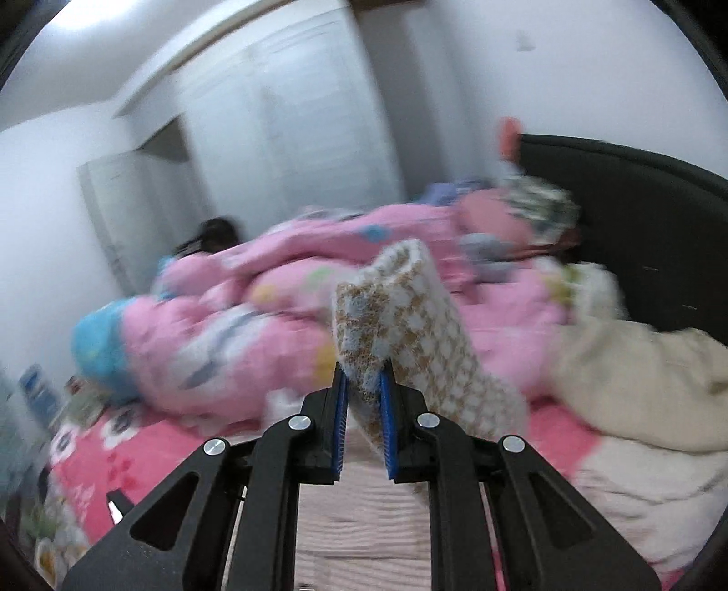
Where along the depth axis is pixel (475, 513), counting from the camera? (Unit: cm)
4.5 cm
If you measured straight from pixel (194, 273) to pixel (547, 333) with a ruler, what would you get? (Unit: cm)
102.4 cm
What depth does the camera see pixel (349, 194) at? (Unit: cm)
199.8 cm
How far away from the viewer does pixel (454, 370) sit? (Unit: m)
0.147 m
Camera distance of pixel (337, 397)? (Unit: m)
0.096 m
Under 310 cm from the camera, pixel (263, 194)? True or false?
True
